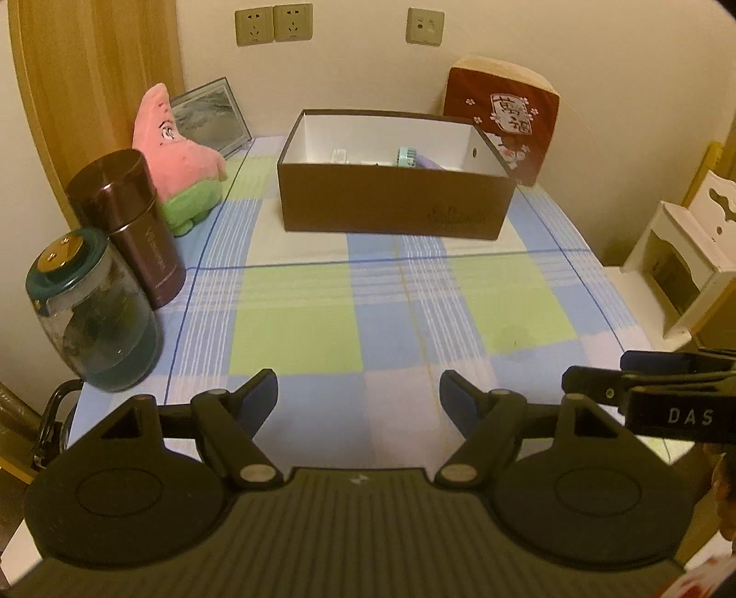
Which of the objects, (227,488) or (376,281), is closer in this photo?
(227,488)

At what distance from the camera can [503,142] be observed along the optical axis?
2.005 feet

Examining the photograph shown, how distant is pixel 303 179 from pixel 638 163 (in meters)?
1.232

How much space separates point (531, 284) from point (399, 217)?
0.222 meters

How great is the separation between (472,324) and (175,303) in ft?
1.275

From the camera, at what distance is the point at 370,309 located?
0.423 meters

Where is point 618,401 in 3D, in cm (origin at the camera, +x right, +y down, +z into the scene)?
(13.3, 5.6, 13.3)

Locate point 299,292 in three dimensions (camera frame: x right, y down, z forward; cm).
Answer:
(-7.7, 0.0, 44.0)

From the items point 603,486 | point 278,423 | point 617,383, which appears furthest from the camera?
point 278,423

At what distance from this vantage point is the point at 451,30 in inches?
23.82

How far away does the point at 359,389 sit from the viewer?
0.348 metres

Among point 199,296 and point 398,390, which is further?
point 199,296

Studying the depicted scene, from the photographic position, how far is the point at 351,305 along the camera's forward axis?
42.7 centimetres

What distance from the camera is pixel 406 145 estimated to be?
0.646 metres

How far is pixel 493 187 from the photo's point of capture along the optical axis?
44.9 centimetres

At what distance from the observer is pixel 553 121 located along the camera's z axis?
0.531m

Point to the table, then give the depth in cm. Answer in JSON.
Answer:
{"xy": [295, 322], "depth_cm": 40.6}

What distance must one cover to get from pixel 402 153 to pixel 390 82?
10.38 inches
